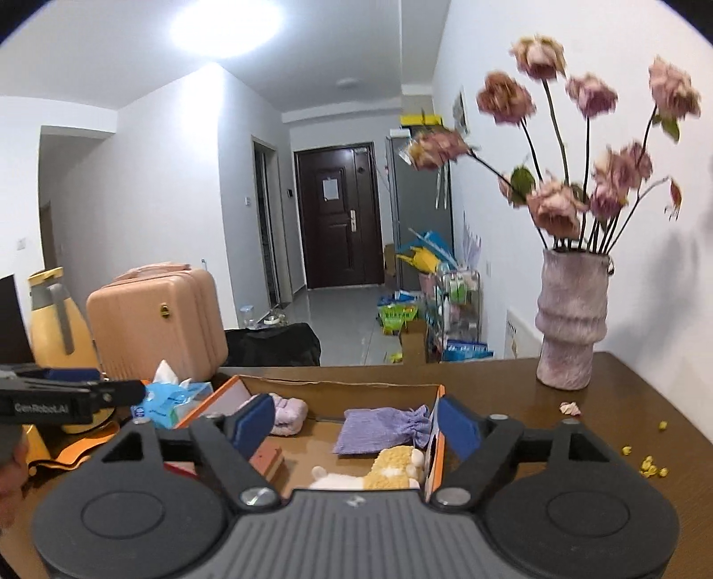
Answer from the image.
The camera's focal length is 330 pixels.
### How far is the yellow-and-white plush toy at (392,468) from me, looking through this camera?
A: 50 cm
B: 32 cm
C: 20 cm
B

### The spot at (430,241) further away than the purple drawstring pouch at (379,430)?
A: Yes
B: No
A

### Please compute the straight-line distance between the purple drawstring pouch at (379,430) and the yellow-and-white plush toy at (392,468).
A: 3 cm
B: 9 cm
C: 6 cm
B

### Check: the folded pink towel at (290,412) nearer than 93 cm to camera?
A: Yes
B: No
A

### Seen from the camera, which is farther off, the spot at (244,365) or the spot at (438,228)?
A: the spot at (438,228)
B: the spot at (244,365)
A

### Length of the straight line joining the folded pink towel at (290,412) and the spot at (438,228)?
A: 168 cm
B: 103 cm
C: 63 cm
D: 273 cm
D

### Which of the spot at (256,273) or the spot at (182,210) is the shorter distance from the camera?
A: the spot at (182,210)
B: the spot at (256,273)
A

